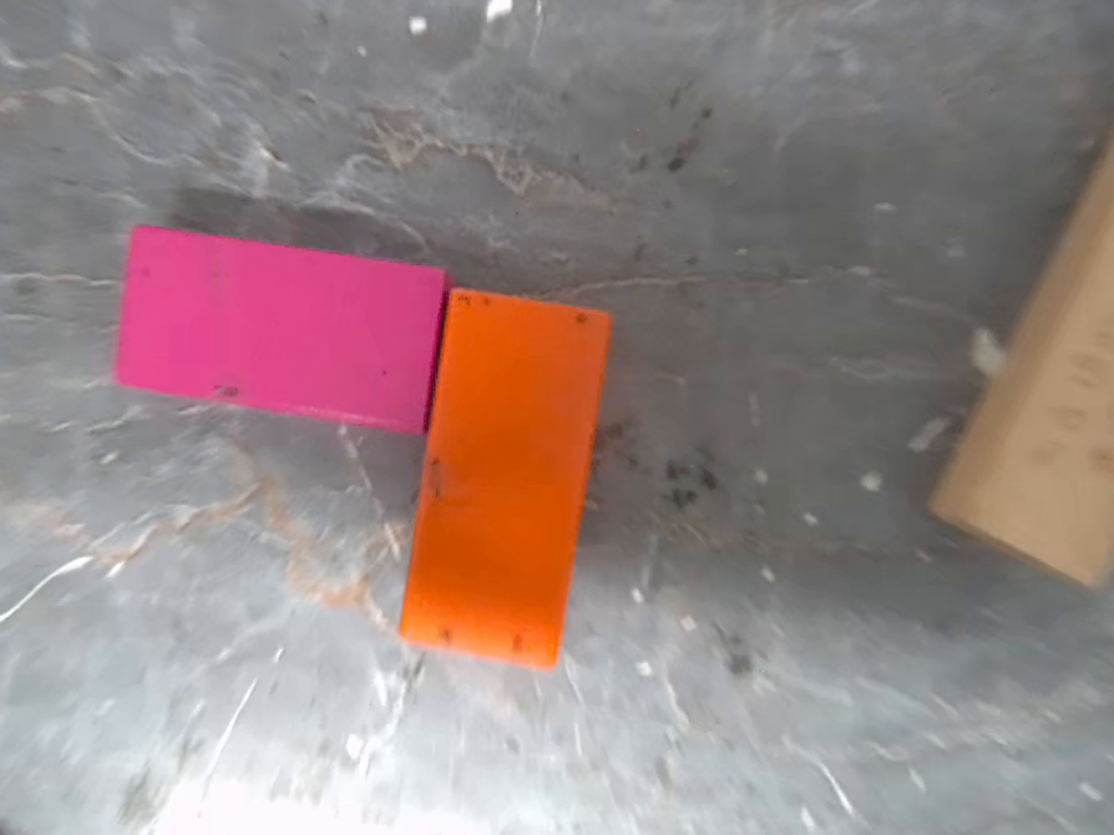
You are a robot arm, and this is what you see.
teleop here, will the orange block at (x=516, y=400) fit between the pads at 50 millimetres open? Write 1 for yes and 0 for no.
1
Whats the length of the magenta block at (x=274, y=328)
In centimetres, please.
5.9 centimetres
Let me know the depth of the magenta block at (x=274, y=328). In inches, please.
6.0 inches
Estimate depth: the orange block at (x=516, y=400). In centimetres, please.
15.0 centimetres
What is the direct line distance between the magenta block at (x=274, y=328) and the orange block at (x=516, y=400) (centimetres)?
4.6 centimetres
